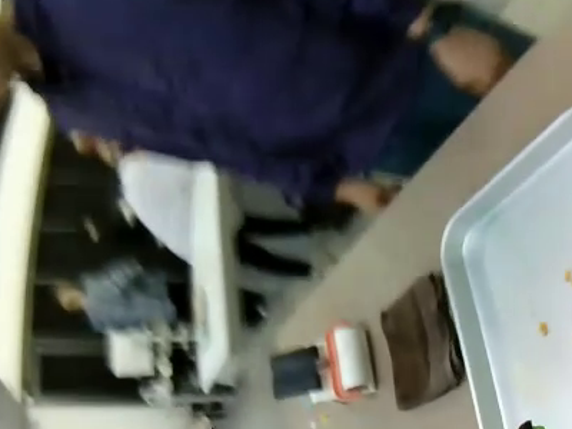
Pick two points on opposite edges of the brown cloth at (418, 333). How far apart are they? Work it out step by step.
True span ~ 16.6 cm
Edge pixels: (408, 291), (434, 399)
Span in pixels = sqrt((434 - 408)**2 + (399 - 291)**2) = 111 px
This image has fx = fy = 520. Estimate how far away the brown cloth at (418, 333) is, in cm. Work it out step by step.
Distance from the camera = focal length * true span / span in pixels = 520 * 16.6 / 111 = 77.8 cm
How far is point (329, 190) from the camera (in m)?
0.903
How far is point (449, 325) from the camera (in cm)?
69.1
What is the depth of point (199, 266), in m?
2.412
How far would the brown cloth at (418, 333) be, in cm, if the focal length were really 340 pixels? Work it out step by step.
Distance from the camera = focal length * true span / span in pixels = 340 * 16.6 / 111 = 50.8 cm
